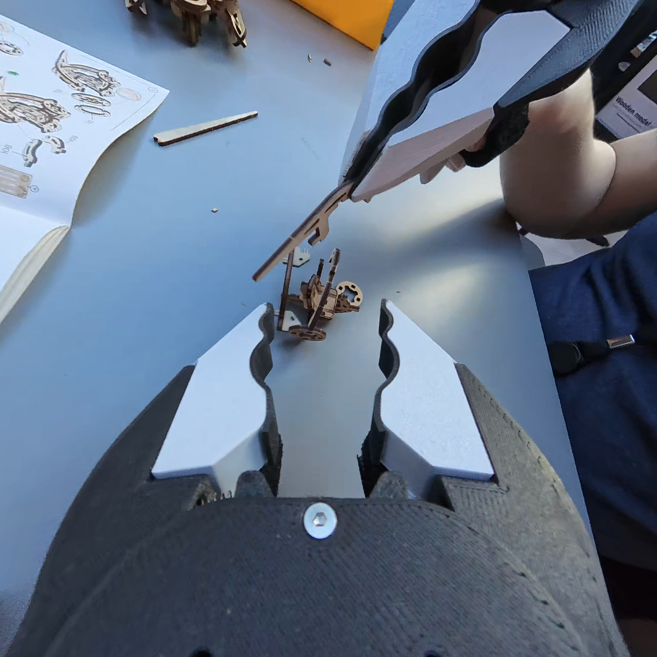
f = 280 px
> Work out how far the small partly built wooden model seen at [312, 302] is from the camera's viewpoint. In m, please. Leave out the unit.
0.165
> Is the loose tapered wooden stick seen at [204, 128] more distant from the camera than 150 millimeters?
Yes
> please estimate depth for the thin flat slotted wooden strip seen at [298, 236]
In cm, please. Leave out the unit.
12.3
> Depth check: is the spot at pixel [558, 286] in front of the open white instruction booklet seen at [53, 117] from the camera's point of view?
No
